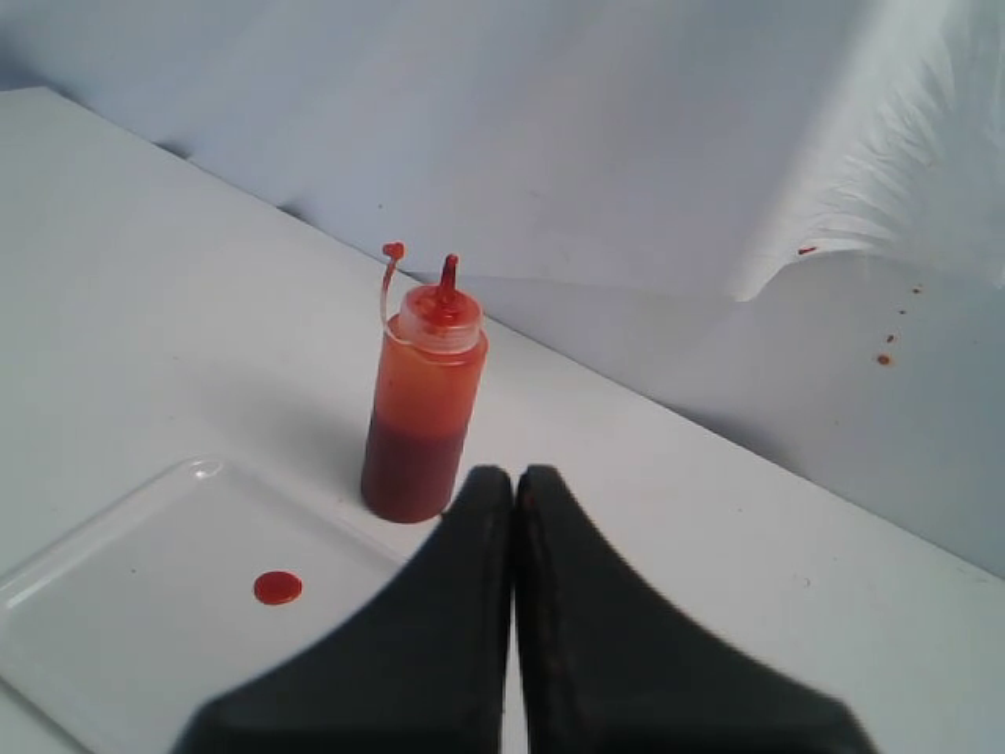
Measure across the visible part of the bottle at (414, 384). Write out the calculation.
Physical size ~ 6.5 cm
Endpoints: (377, 381), (475, 390)
Size in pixels = sqrt((475 - 377)**2 + (390 - 381)**2) = 98 px
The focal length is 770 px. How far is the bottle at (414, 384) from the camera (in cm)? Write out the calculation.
Distance = focal length * physical size / size in pixels = 770 * 6.5 / 98 = 51.1 cm
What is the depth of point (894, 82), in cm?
51.7
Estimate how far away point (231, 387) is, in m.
0.649
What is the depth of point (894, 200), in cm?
56.0
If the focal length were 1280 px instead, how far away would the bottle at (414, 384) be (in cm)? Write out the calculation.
Distance = focal length * physical size / size in pixels = 1280 * 6.5 / 98 = 84.9 cm
